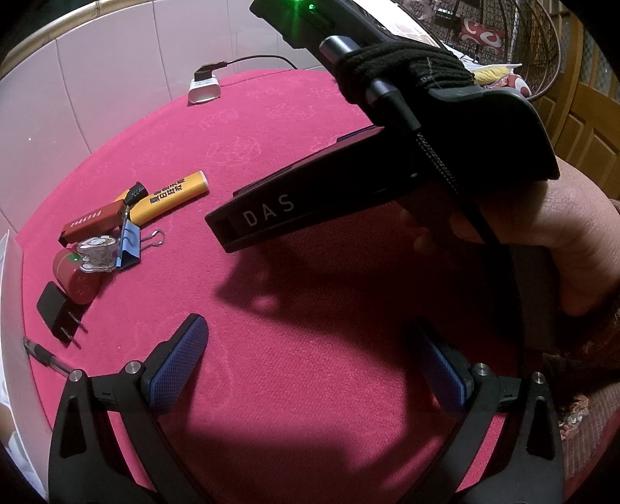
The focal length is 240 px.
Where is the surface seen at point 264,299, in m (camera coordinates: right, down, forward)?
(-0.022, 0.024, 0.122)

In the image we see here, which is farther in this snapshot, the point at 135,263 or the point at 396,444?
the point at 135,263

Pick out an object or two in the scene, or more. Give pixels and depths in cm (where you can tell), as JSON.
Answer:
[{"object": "pen", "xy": [46, 356]}, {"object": "white charger", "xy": [204, 89], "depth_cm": 30.0}, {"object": "yellow lighter", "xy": [170, 195], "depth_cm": 15.4}, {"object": "red USB stick", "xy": [95, 225]}, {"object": "cartoon keychain", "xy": [95, 252]}, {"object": "pink tablecloth", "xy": [291, 310], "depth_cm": 11.9}]

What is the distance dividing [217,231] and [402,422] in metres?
0.119

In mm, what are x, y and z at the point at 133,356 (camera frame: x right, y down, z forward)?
(-96, 57, 98)

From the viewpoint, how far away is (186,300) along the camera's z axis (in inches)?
4.74

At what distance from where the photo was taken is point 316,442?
0.266 ft

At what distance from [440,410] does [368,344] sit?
0.053m

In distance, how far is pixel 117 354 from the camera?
9.7cm

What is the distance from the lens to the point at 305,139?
0.713 feet

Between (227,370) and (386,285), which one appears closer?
(227,370)

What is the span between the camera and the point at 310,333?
112 mm

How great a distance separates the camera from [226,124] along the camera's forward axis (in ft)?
0.818

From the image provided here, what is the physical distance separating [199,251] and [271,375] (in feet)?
0.283

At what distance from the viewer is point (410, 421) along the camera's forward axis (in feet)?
0.275

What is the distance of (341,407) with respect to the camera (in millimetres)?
91

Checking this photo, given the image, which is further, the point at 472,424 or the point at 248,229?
the point at 248,229

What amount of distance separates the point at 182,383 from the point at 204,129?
273mm
